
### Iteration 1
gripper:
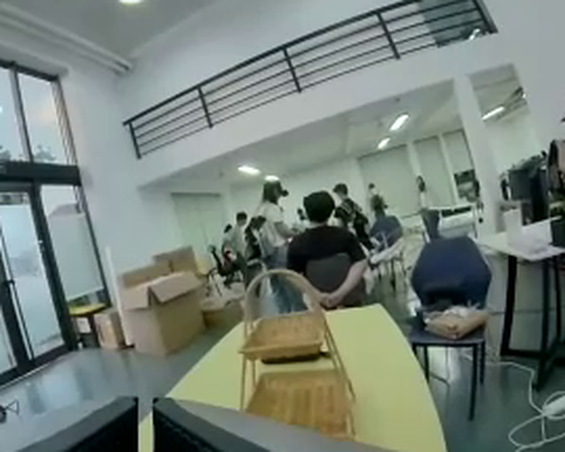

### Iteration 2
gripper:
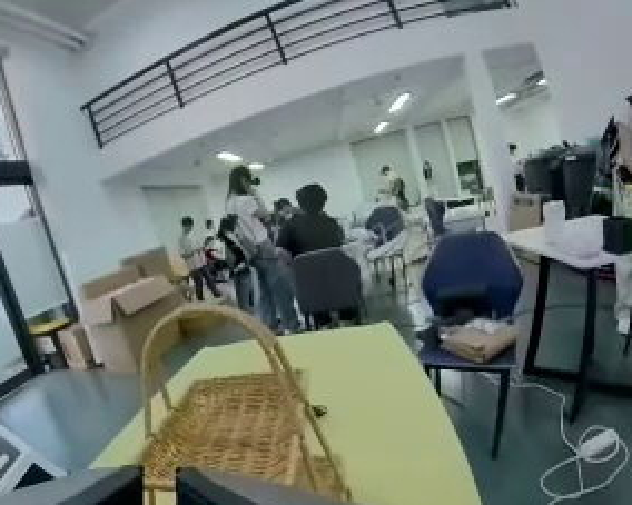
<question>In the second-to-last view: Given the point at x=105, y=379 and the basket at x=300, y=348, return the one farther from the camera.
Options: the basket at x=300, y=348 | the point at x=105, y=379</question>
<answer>the point at x=105, y=379</answer>
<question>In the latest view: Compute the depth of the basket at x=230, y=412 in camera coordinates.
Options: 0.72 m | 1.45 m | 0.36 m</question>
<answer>0.36 m</answer>
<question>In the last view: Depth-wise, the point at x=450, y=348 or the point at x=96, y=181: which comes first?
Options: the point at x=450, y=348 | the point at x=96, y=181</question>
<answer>the point at x=450, y=348</answer>
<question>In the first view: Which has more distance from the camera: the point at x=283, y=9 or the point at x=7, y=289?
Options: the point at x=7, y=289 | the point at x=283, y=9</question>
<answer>the point at x=283, y=9</answer>
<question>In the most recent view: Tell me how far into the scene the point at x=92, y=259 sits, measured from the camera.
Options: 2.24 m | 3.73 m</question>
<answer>3.73 m</answer>
